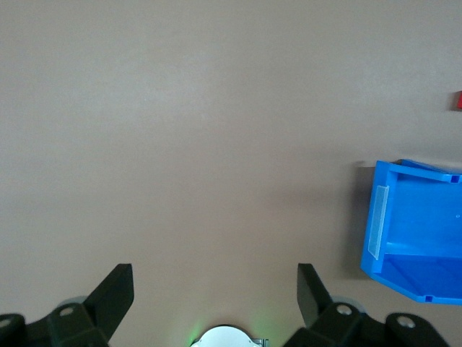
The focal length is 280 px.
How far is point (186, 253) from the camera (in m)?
0.668
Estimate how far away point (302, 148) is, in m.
0.600
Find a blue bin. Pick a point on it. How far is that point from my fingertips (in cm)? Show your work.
Where the fingertips would meet: pixel (215, 282), depth ≈ 16.4 cm
Blue bin: pixel (413, 241), depth ≈ 62.2 cm
Forward = object depth - fingertip depth = 62.2 - 16.4 = 45.8 cm
Right of the fingertips ≈ 41.4 cm
Down from the fingertips ≈ 8.4 cm
Straight-line distance = sqrt(forward^2 + right^2 + down^2) = sqrt(45.8^2 + 41.4^2 + 8.4^2) = 62.3 cm
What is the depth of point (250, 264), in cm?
66.2
